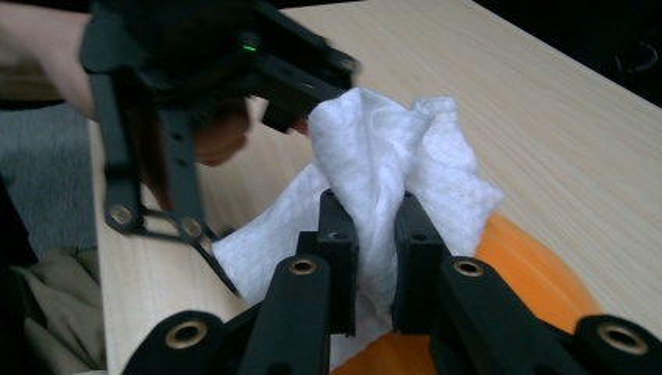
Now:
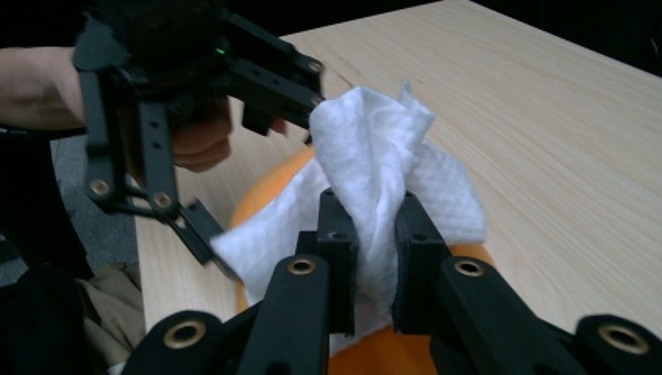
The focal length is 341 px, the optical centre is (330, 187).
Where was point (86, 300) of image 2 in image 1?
[28, 296]
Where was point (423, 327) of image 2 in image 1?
on the gripper
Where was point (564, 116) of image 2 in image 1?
[559, 130]
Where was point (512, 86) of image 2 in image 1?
[510, 94]
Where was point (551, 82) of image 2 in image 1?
[547, 93]
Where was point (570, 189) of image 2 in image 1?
[567, 208]
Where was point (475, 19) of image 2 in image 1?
[472, 18]
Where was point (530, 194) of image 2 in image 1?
[529, 210]
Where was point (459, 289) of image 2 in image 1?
on the gripper
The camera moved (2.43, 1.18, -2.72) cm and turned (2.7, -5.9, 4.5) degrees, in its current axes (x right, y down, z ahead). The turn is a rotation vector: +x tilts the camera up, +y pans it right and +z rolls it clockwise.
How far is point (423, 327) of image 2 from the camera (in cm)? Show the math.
In image 1: it moves with the camera, so can't triangulate
Depth ~ 7.6 cm
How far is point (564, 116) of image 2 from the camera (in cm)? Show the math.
In image 1: (559, 130)
Lens distortion: small
With the camera's turn undone = (559, 130) rotated by (-2.7, 5.9, -4.5) degrees = (607, 122)
Shift in x = 607 - 564 = 43 px
Pixels from centre = 607 - 330 = 277 px
Depth = (focal length * move right - pixels from centre * move ahead) / shift = (341 * 2.43 - 277 * (-2.72)) / 43 = (828.63 - (-753.44)) / 43 = 1582.07 / 43 = 36.8 cm
